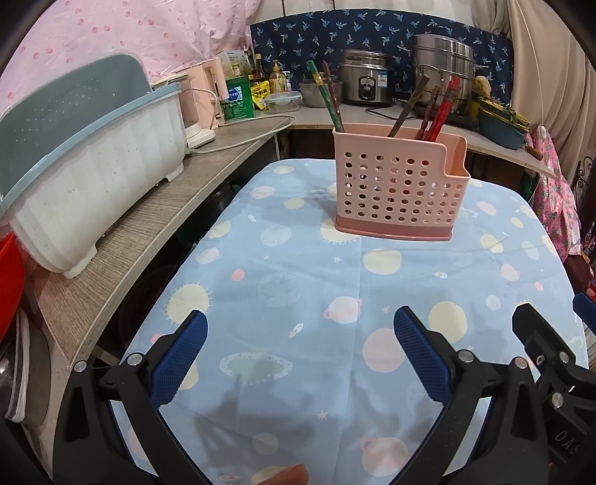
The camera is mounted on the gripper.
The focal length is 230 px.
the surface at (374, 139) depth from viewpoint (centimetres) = 22.9
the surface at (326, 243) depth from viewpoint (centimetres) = 31.6
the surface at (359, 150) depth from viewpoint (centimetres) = 24.7
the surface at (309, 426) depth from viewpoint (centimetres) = 15.5
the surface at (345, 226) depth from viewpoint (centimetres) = 33.0
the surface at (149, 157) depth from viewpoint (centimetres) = 30.9
